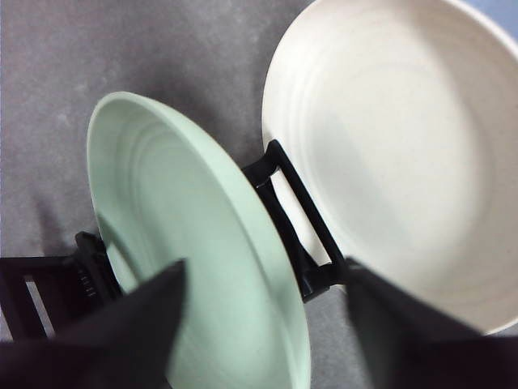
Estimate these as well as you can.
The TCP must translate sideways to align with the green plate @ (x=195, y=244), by 4.0 cm left.
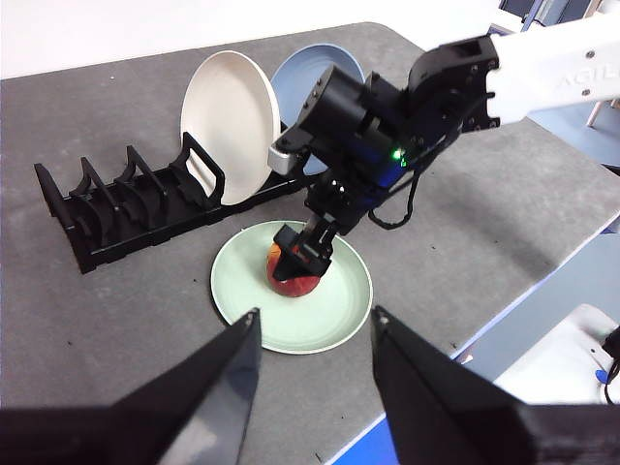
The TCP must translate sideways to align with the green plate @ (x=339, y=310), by 2.8 cm right.
